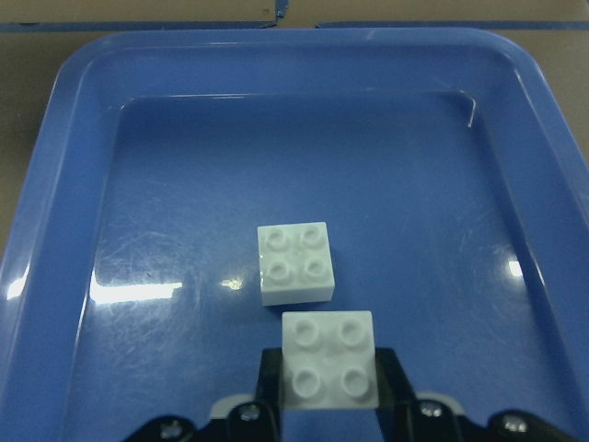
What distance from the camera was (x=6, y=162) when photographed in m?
0.235

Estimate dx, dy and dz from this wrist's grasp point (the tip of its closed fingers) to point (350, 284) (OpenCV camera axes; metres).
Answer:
(0.014, -0.027, 0.044)

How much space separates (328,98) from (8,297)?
19.5 cm

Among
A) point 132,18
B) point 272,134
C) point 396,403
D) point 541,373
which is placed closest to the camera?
point 396,403

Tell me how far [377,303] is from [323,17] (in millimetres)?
214

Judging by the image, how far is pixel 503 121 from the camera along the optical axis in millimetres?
244

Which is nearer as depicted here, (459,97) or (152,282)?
(152,282)

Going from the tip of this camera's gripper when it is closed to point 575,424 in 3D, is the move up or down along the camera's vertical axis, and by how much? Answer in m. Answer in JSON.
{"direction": "down", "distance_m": 0.027}

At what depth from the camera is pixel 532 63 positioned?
0.787 feet

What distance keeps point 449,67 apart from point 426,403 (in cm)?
21.2

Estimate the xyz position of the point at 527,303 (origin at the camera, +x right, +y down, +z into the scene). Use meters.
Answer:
(0.109, 0.039, 0.202)

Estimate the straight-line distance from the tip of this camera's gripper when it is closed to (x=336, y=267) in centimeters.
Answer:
6.1

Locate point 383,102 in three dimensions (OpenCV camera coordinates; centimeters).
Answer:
(5.4, -7.3, 26.4)

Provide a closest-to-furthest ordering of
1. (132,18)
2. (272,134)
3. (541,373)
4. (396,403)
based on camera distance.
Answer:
1. (396,403)
2. (541,373)
3. (272,134)
4. (132,18)

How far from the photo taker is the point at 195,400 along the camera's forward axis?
6.98 inches

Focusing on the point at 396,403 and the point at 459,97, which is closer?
the point at 396,403

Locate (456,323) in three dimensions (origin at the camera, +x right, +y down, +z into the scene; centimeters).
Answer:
(7.4, 4.7, 19.6)

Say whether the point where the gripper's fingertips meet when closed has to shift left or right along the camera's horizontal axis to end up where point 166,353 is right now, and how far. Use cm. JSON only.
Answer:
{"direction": "left", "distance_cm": 6.8}

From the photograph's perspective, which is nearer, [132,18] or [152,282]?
[152,282]

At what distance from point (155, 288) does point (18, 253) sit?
58 mm

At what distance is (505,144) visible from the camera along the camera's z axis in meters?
0.240

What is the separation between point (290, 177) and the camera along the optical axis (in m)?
0.235

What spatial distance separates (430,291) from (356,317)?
6.6 centimetres

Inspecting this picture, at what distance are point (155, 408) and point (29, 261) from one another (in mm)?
80

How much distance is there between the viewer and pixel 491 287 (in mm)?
206

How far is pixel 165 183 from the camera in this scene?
0.231 m

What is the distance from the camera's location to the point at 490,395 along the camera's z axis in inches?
7.14
